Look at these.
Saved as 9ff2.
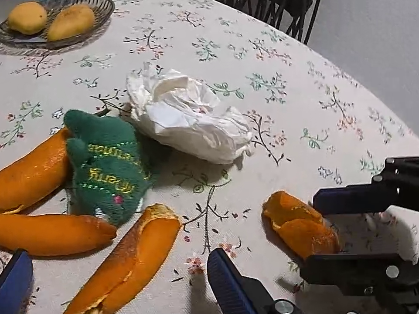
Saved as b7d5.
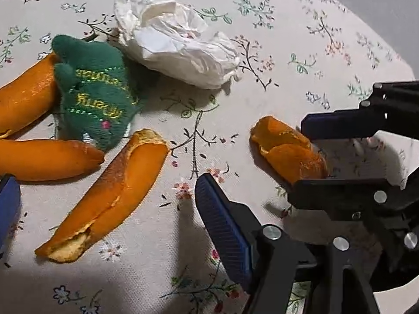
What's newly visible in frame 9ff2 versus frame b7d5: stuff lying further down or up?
up

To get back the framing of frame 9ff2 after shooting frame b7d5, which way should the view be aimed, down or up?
up

